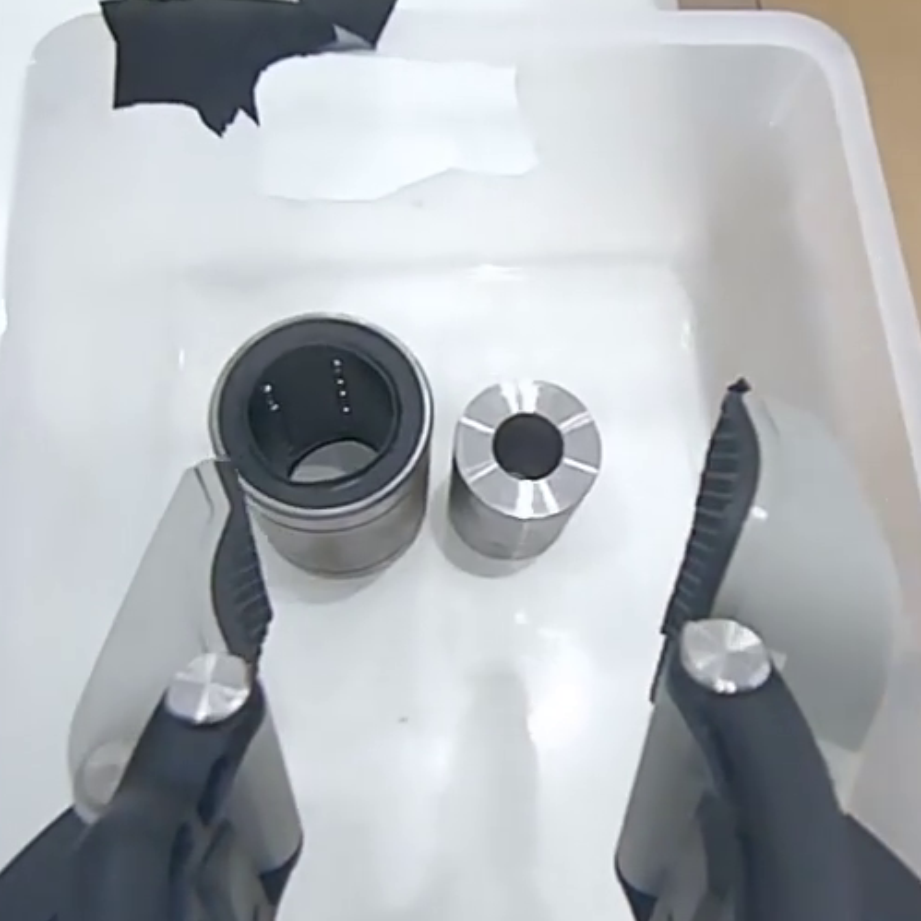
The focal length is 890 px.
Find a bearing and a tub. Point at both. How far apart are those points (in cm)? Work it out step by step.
Bearing: at (320, 442), depth ≈ 24.0 cm
Tub: at (456, 298), depth ≈ 29.0 cm
Gap across the image ≈ 5.9 cm
Depth gap = 29.0 - 24.0 = 5.0 cm
Straight-line distance = sqrt(gap across the image^2 + depth gap^2) = sqrt(5.9^2 + 5.0^2) = 7.7 cm
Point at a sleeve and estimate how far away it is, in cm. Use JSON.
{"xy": [525, 466], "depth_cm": 22.8}
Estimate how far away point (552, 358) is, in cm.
28.6
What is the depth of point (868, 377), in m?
0.197
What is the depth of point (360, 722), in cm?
24.7
